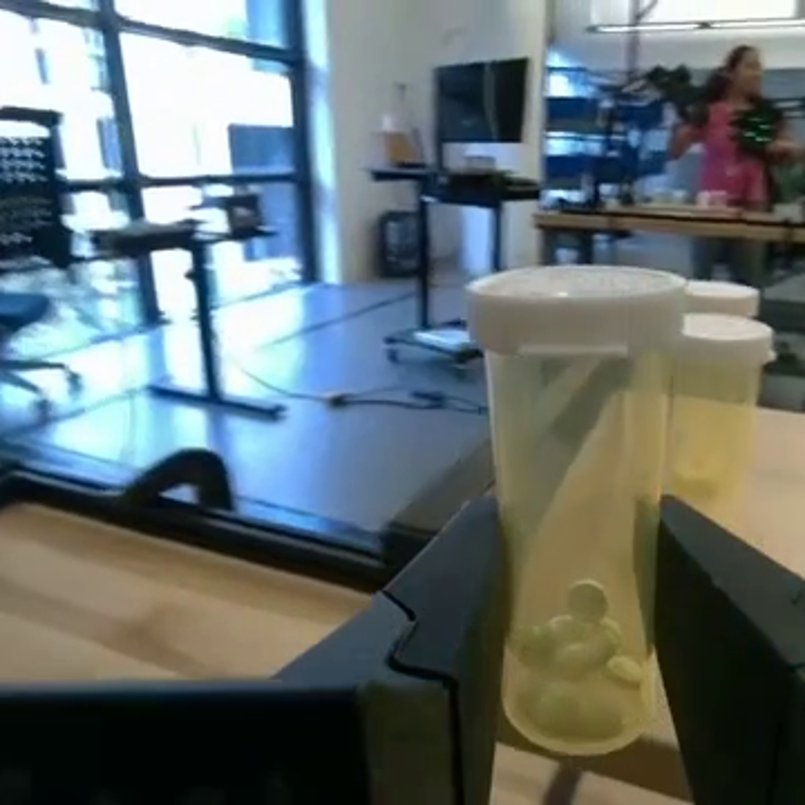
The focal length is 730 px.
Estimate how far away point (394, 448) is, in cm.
275.4
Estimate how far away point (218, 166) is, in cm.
430.1
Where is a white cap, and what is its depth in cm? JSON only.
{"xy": [564, 309], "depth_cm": 8.0}
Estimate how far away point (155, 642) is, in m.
0.377
